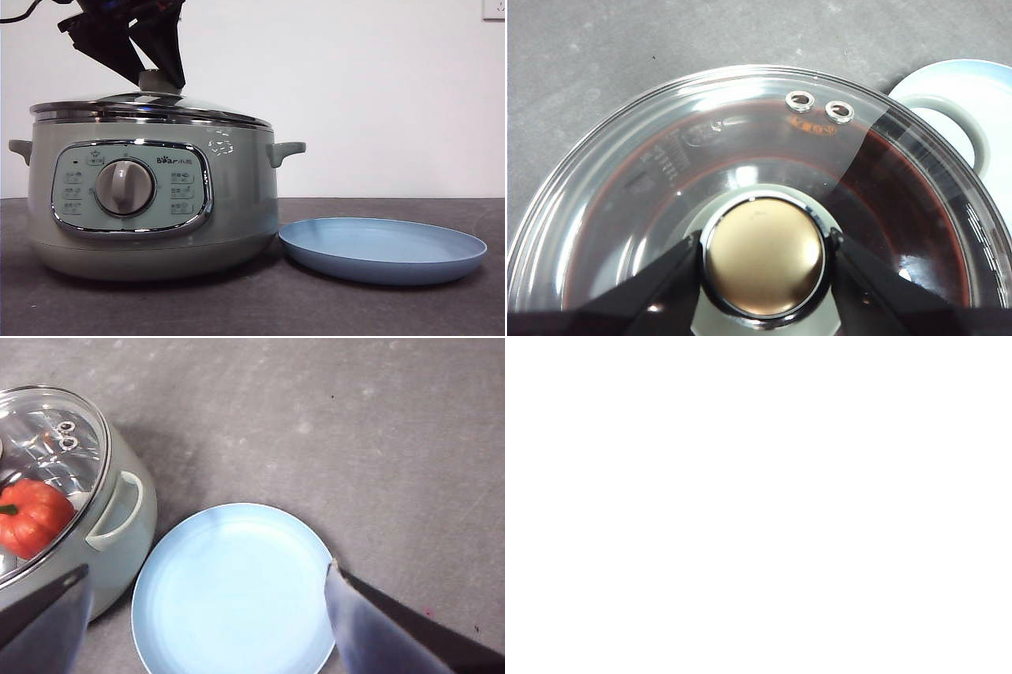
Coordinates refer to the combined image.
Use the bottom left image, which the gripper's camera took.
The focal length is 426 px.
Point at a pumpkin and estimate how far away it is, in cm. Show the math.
Pixel: (29, 515)
Edges: (2, 544), (53, 487)
Size in pixels = sqrt((53 - 2)^2 + (544 - 487)^2) = 76 px
Physical size ≈ 7.2 cm
Depth = focal length * physical size / size in pixels = 426 * 7.2 / 76 = 40.4 cm
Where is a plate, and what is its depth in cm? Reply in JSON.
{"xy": [230, 598], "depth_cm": 41.9}
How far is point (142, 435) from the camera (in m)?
0.577
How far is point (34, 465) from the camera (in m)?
0.499
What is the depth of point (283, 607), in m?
0.401
